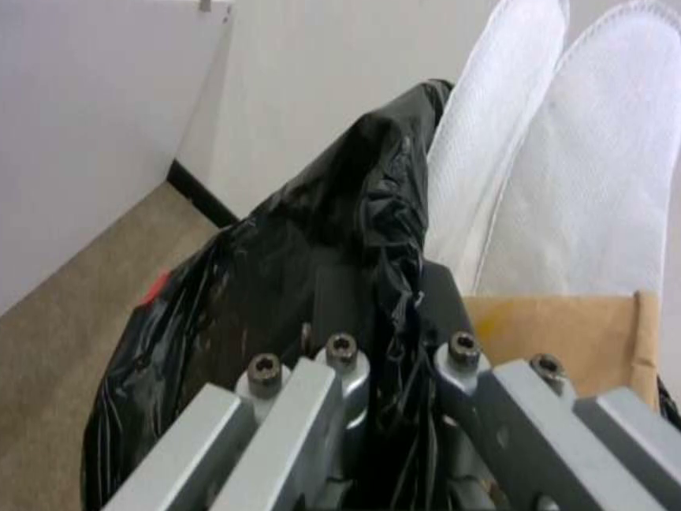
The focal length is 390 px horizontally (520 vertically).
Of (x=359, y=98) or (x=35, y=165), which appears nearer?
(x=35, y=165)

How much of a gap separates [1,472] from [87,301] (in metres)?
0.23

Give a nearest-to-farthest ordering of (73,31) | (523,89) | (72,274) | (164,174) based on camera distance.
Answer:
(523,89) → (73,31) → (72,274) → (164,174)

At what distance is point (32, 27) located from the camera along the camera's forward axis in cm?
35.6

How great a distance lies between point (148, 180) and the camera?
2.798 feet

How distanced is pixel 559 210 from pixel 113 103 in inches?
23.43

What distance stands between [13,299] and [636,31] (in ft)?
2.41

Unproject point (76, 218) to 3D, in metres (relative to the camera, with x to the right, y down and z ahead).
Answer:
(-0.430, -0.045, 0.622)

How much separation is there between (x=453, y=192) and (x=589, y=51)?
93 mm

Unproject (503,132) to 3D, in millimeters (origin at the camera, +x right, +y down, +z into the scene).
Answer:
(66, -37, 154)

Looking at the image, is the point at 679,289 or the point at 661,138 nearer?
the point at 661,138

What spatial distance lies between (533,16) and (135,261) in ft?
2.59

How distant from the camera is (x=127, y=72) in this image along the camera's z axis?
0.55m

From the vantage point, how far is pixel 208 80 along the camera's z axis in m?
0.89

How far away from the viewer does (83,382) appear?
0.57 m

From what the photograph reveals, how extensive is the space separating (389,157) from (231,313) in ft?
0.21

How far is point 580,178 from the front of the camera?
0.563 ft

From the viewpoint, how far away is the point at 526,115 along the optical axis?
16.4 centimetres

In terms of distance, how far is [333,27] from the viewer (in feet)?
2.75

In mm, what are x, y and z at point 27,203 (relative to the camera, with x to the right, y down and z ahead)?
(-395, -49, 481)

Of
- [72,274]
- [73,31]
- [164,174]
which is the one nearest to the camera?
[73,31]

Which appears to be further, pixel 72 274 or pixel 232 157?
pixel 232 157

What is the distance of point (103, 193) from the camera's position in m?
0.68
